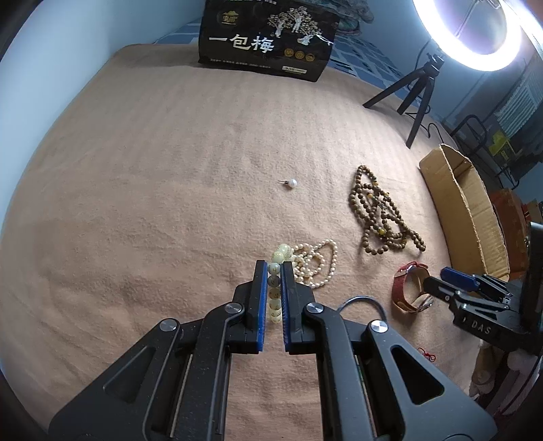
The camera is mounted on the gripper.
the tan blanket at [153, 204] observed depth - 0.17 m
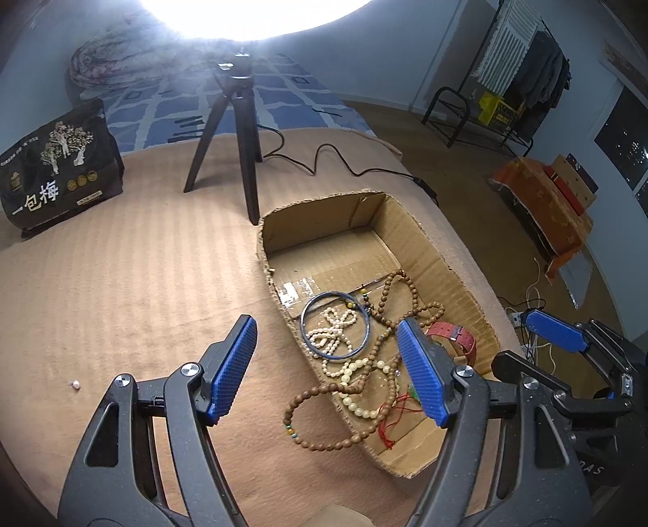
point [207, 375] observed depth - 0.07 m
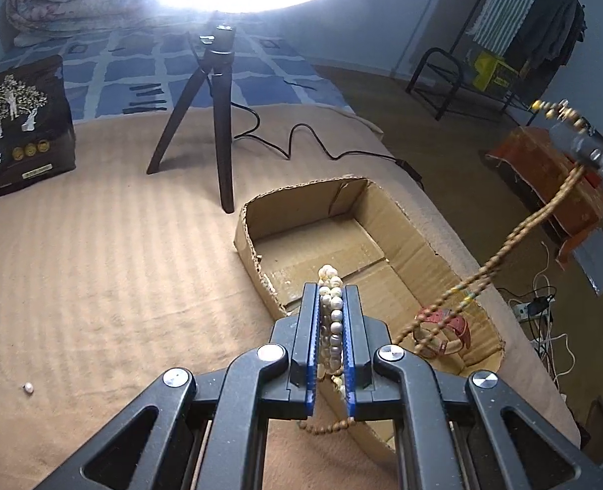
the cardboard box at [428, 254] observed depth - 0.31 m
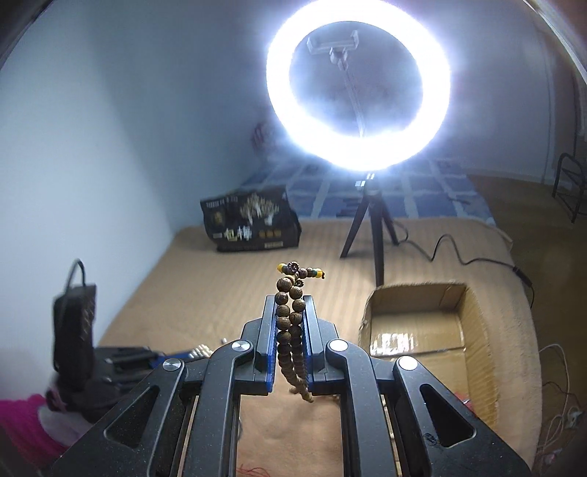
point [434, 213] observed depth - 0.52 m
